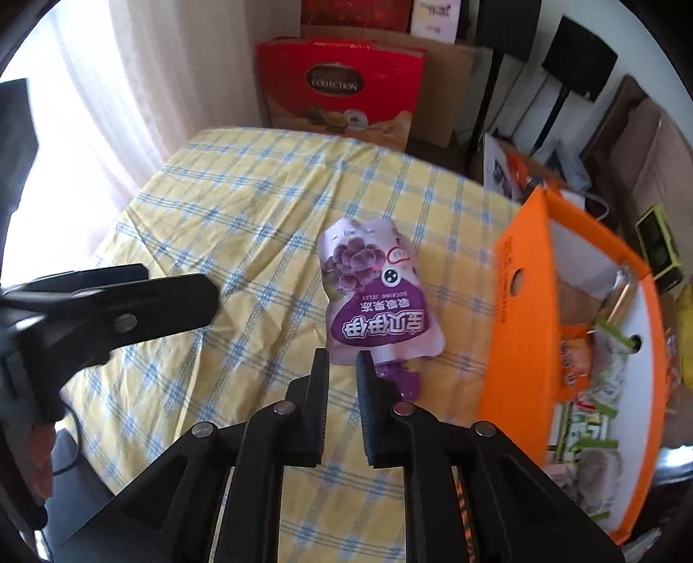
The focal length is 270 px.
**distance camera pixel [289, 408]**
7.5 centimetres

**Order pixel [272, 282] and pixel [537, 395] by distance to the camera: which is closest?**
pixel [537, 395]

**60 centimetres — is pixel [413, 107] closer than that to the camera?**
yes

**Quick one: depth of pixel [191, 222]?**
21.0 centimetres

